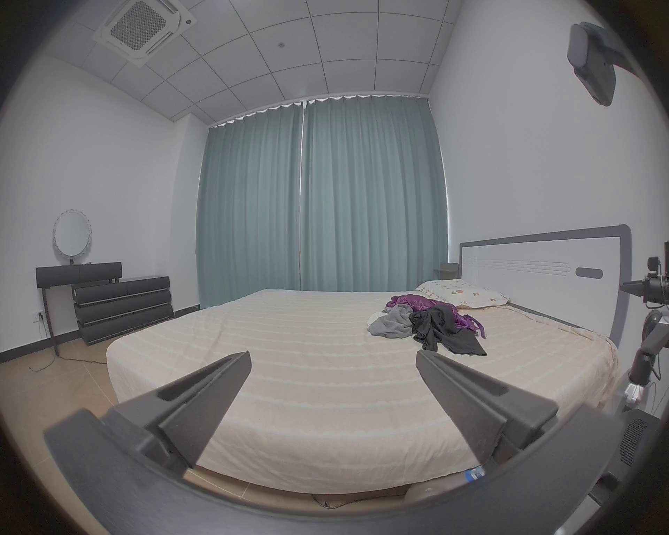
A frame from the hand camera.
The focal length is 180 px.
Find the depth of pixel <480, 145>.
(A) 2.97 m
(B) 1.04 m
(C) 1.76 m
(B)
Between pixel <480, 145> and pixel <239, 257>, how far is it?
(A) 1.82 m
(B) 2.77 m
(B)
At what distance from the camera does pixel <434, 253> appear?
(A) 1.88 m
(B) 0.42 m
(C) 3.95 m
(D) 0.89 m
(A)
Along the viewing direction, how far away is pixel <223, 200>?
(A) 0.65 m
(B) 3.84 m
(C) 2.12 m
(D) 1.17 m
(C)
Estimate depth: pixel <306, 412>.
(A) 0.32 m
(B) 0.15 m
(A)
How far into the scene is pixel <437, 234>, counting from the camera?
(A) 11.24 m
(B) 3.40 m
(C) 6.18 m
(D) 1.87 m
(D)
distance from pixel <434, 253> to pixel <279, 254>?
(A) 3.11 m
(B) 1.78 m
(B)
Less than 1.3 m between the lens and pixel <239, 257>?
(A) Yes
(B) No
(B)
